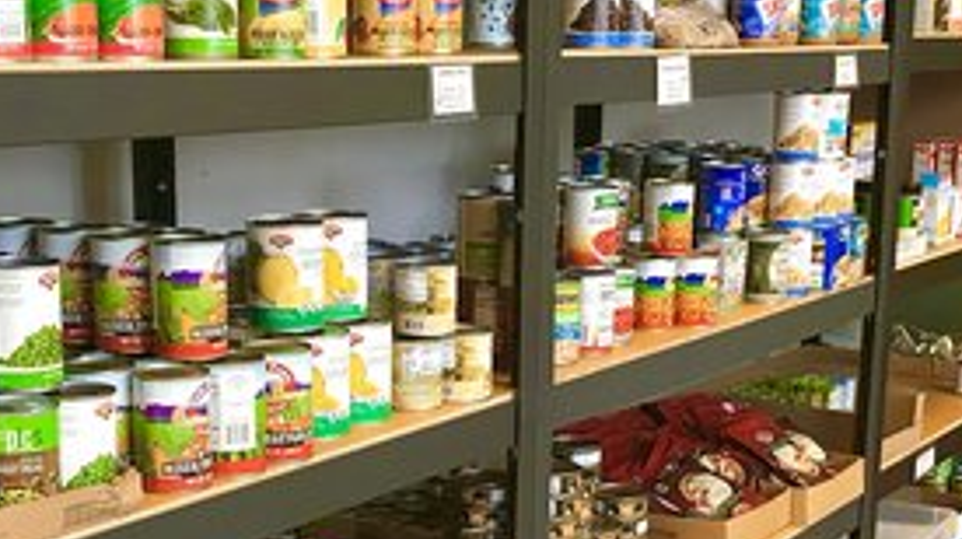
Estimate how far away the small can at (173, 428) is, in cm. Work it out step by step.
Endpoints: (172, 362), (173, 492)
Physical size: about 12.6 cm
Apparent size = sqrt((173 - 172)^2 + (492 - 362)^2) = 130 px
Focal length: about 1730 px
Distance = focal length * physical size / apparent size = 1730 * 12.6 / 130 = 167.7 cm
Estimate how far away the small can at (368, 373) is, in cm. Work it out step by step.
Endpoints: (370, 321), (372, 424)
Physical size: about 11.9 cm
Apparent size = sqrt((372 - 370)^2 + (424 - 321)^2) = 103 px
Distance = focal length * physical size / apparent size = 1730 * 11.9 / 103 = 199.9 cm
